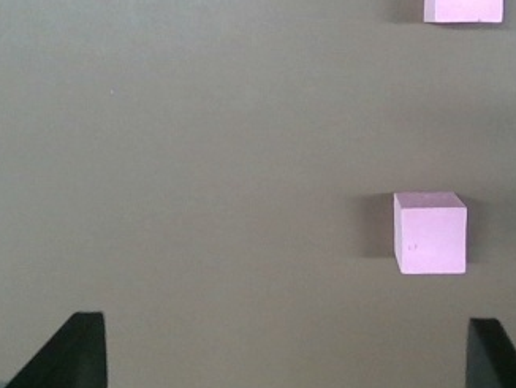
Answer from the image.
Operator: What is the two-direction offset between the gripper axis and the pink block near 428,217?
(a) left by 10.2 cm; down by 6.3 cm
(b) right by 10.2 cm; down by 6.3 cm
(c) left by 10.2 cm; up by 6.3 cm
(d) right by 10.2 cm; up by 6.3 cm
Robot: (b) right by 10.2 cm; down by 6.3 cm
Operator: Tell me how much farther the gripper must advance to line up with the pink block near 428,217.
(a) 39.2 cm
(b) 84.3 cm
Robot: (a) 39.2 cm
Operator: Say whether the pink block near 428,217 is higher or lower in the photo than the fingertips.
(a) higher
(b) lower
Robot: (a) higher
